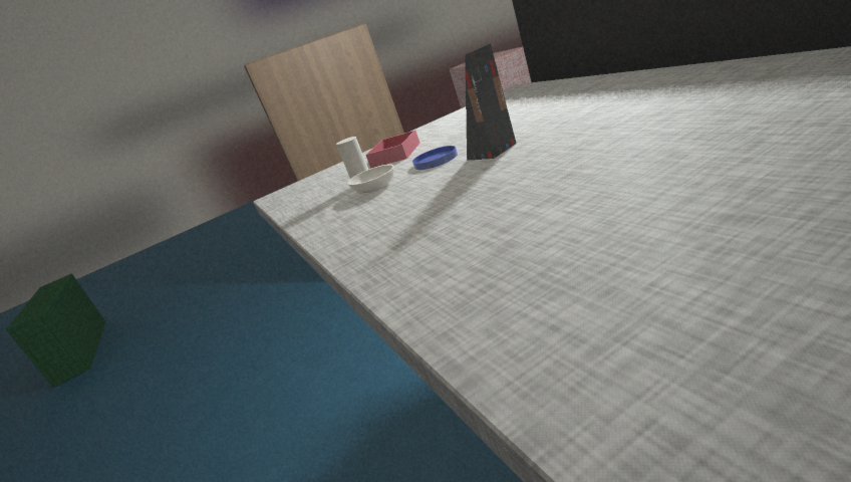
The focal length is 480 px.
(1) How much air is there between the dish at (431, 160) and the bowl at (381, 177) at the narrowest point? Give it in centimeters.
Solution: 4
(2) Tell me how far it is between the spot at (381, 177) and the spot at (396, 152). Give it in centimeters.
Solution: 17
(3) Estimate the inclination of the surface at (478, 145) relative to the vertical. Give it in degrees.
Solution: 0
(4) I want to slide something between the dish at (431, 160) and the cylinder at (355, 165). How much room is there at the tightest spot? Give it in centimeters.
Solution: 8
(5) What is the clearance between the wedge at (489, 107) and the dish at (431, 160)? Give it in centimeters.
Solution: 4
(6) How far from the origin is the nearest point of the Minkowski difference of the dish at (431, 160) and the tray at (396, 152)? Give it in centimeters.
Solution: 6
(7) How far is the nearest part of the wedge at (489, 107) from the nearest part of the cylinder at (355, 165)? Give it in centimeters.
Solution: 18
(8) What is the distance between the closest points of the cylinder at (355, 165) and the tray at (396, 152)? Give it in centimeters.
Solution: 8
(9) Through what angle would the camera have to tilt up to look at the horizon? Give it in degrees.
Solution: 22
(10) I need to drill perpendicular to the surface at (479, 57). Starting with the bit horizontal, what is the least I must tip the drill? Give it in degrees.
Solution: 0
